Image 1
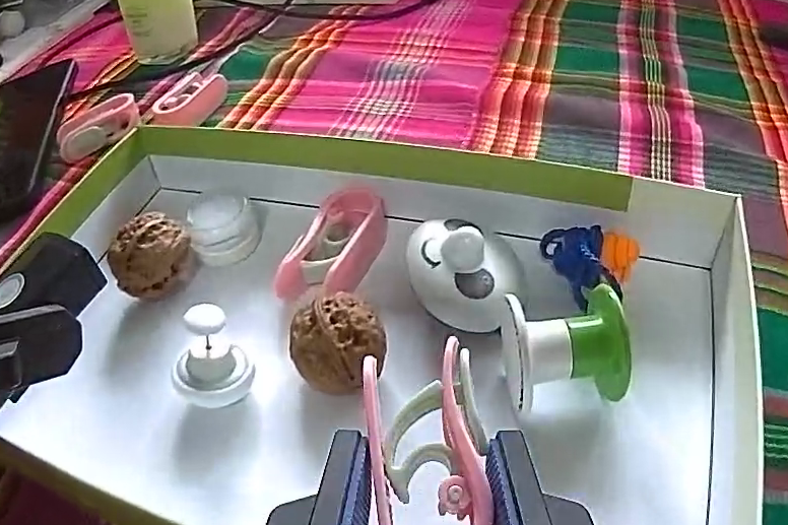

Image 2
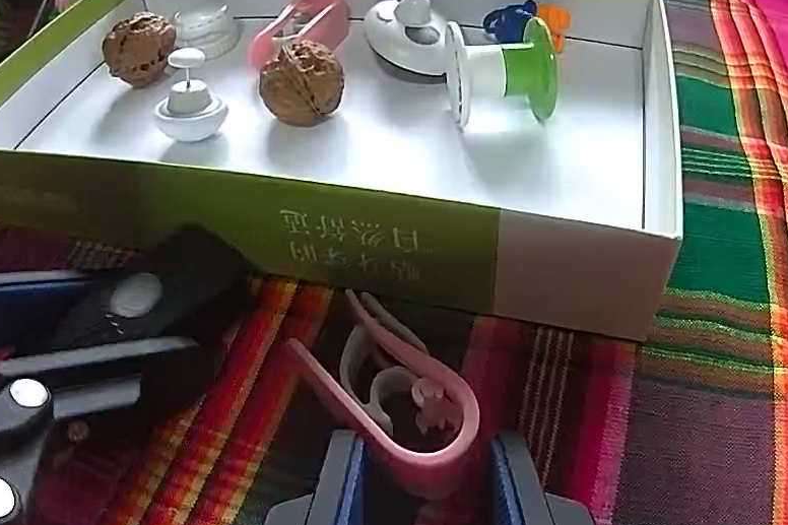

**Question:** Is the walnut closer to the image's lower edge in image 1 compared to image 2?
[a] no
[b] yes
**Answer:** b

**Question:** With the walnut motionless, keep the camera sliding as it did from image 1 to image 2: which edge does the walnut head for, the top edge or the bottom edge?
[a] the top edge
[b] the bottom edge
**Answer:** a

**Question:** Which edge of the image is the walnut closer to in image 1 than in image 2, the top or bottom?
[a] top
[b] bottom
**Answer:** b

